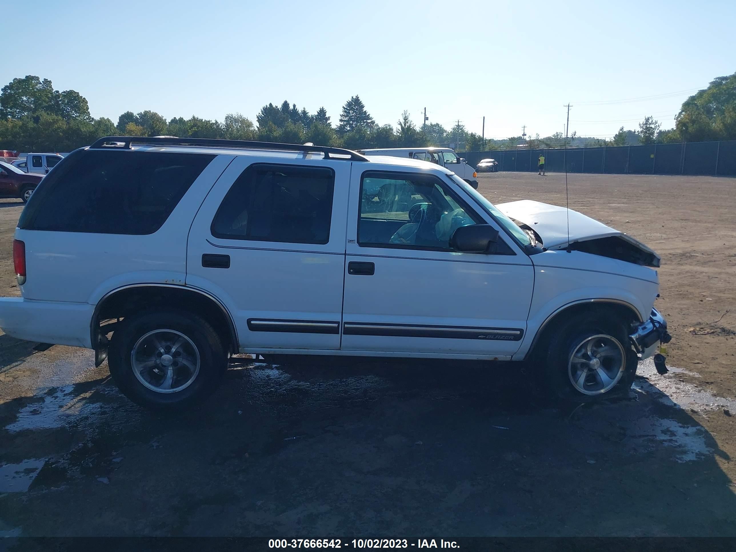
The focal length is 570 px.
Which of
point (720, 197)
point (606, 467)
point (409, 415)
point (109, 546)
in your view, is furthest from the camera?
point (720, 197)

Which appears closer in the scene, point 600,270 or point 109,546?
point 109,546

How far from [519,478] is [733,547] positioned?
1.20 m

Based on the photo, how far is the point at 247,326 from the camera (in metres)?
4.52

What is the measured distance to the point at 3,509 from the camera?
342cm

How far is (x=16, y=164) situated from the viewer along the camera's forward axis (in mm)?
32312

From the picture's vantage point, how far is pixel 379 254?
4422 millimetres

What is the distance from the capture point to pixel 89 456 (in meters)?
4.04

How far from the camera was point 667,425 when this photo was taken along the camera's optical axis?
4.54 m

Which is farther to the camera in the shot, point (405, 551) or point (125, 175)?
point (125, 175)

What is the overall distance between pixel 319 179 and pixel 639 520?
10.4ft

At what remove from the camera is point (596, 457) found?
13.3ft

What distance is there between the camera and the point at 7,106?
74.8 metres

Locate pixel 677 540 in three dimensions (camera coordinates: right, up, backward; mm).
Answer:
(1724, -1471, -3191)

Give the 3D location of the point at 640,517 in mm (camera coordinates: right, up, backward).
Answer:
(1612, -1430, -3395)

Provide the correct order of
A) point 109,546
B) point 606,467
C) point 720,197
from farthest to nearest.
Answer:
point 720,197 → point 606,467 → point 109,546

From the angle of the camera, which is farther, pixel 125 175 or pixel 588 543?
pixel 125 175

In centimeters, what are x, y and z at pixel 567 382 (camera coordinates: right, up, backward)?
(166, -89, -478)

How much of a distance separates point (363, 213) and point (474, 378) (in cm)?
202

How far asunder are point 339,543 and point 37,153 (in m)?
34.0

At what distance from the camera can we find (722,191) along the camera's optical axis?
1074 inches

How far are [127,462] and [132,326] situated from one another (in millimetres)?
1040

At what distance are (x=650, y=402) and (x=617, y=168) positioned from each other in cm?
5808
